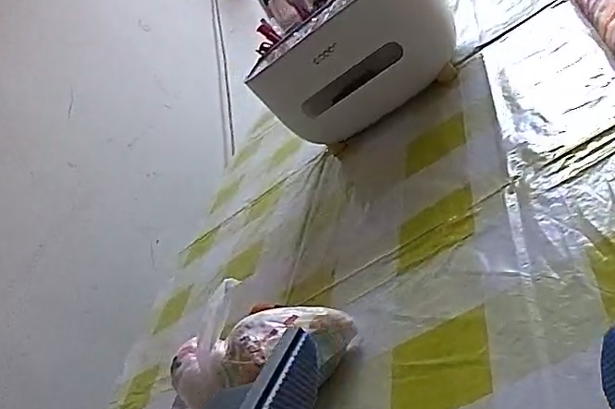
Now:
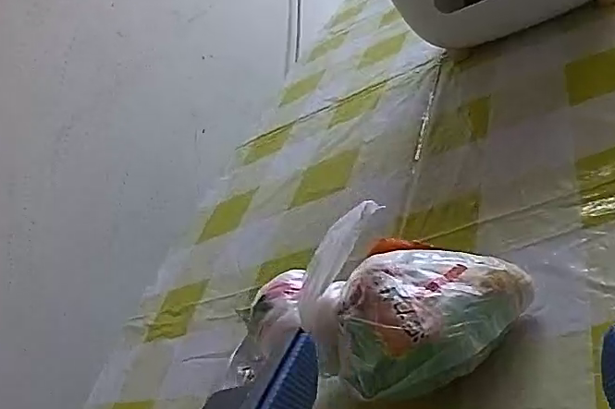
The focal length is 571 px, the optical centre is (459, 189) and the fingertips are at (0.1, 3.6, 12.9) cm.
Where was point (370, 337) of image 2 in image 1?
[237, 373]
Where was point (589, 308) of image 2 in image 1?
[392, 335]
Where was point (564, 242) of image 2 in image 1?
[385, 288]
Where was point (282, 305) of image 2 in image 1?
[187, 361]
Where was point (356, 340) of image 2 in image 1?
[230, 377]
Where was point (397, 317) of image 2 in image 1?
[250, 356]
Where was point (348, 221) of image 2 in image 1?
[219, 295]
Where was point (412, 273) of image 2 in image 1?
[262, 325]
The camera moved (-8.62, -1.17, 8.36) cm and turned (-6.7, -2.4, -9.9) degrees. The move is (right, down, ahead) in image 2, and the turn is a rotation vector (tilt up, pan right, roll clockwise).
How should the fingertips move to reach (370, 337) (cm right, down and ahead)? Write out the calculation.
In image 1: (237, 373)
Lens distortion: too large to triangulate
Depth ~ 20.5 cm
Right of the camera ~ -3.3 cm
Down from the camera ~ 5.5 cm
From the fingertips = (right, down, depth) - fingertips = (-3.3, 5.5, 20.5) - (0.1, 3.6, 12.9) = (-3.4, 1.9, 7.6) cm
Between the fingers? no
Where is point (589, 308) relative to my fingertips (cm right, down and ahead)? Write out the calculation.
In image 1: (392, 335)
Lens distortion: small
Without the rotation = (392, 335) rotated by (6.7, 2.4, 9.9) degrees = (399, 254)
Shift in x = 399 - 589 = -190 px
Pixels from centre = 399 - 459 = -60 px
Depth = (focal length * move right - pixels from centre * move ahead) / shift = (571 * (-8.62) - (-60) * 8.36) / (-190) = (-4922.02 - (-501.6)) / (-190) = -4420.42 / (-190) = 23.3 cm
Right of the camera ~ 5.5 cm
Down from the camera ~ 5.0 cm
From the fingertips = (right, down, depth) - fingertips = (5.5, 5.0, 23.3) - (0.1, 3.6, 12.9) = (5.4, 1.4, 10.4) cm
Between the fingers? no
